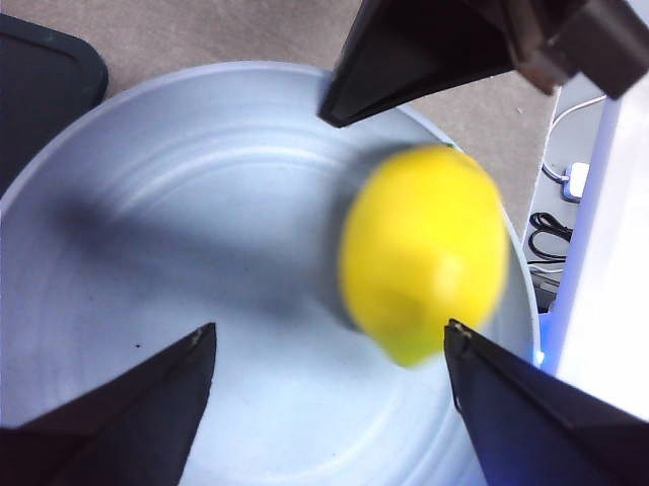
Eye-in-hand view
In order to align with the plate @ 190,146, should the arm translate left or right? left
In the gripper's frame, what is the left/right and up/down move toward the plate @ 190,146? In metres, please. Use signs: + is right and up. (-0.06, 0.04)
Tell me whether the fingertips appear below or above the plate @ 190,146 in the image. below
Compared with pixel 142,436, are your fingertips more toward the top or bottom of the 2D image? top
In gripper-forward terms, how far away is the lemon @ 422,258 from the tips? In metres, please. 0.06
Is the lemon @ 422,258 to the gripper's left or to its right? right
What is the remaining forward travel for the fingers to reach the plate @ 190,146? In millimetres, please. 90
